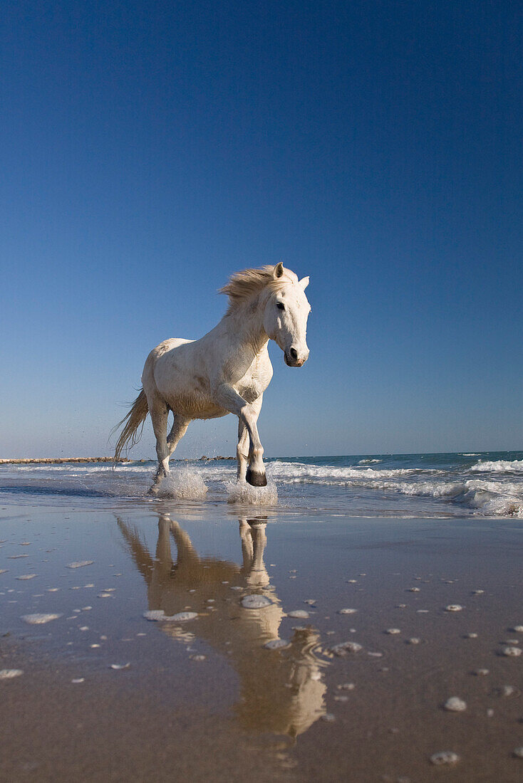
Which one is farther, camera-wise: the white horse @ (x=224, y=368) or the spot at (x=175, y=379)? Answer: I'd go with the spot at (x=175, y=379).
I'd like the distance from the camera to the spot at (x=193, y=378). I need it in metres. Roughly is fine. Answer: Approximately 5.20 m.
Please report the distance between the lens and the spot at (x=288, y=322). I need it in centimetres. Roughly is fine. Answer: It's about 410 cm away.
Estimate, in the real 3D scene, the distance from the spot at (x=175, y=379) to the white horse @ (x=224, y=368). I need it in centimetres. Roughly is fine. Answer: Around 86 cm, point to point.
